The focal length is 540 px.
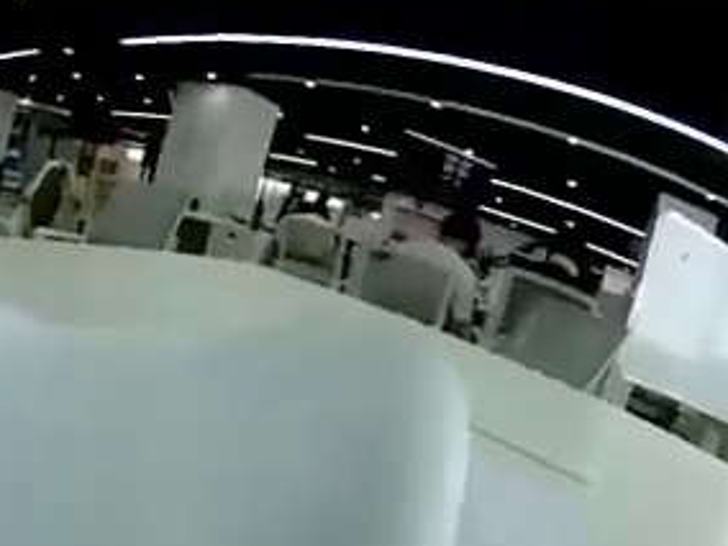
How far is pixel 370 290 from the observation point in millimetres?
2580

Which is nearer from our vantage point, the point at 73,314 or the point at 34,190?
the point at 73,314

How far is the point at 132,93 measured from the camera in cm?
486.6

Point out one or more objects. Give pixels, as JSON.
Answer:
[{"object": "whiteboard", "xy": [713, 316]}]

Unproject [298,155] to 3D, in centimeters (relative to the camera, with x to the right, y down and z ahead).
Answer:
(-64.0, -124.9, 557.2)

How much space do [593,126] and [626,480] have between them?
5.189 meters

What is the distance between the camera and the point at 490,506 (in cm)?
26.3

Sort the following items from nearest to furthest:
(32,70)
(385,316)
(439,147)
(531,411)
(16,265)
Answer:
(16,265) → (531,411) → (385,316) → (439,147) → (32,70)

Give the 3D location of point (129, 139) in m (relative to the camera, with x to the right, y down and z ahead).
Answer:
(-2.257, -1.431, 4.969)

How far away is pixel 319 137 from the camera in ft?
18.127

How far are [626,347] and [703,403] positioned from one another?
0.463 metres

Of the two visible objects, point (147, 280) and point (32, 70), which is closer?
point (147, 280)

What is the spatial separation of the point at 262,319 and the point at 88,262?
23.8 cm

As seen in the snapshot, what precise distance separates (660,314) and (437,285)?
3.388 ft

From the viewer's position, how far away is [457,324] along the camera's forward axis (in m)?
2.505

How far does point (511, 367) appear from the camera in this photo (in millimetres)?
890

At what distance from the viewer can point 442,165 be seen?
3106 millimetres

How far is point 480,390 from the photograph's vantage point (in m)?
0.582
